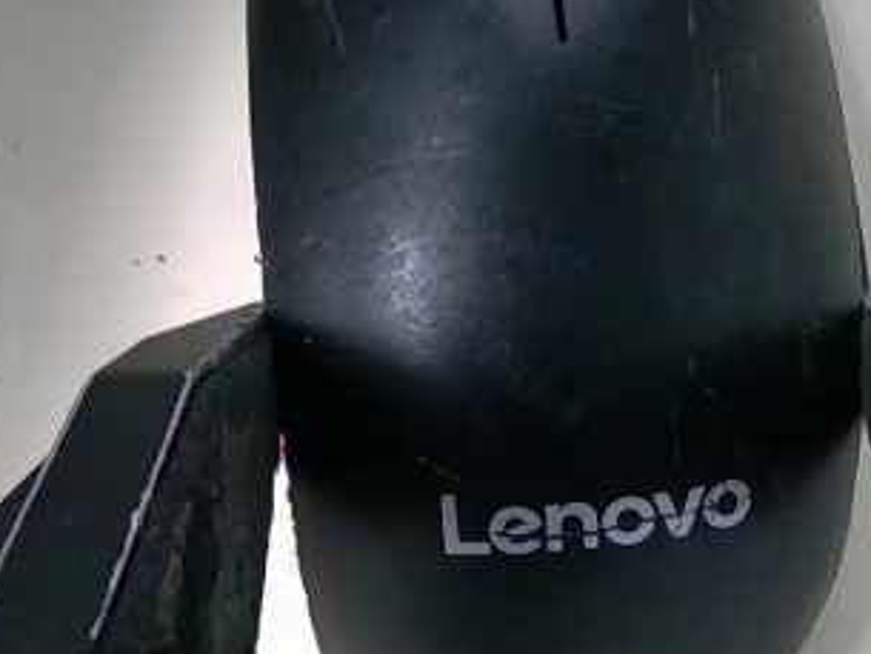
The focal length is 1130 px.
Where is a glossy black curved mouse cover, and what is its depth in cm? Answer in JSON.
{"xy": [564, 281], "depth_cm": 9.5}
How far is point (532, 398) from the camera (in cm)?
9.3
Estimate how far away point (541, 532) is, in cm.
9.3
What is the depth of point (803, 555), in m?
0.102
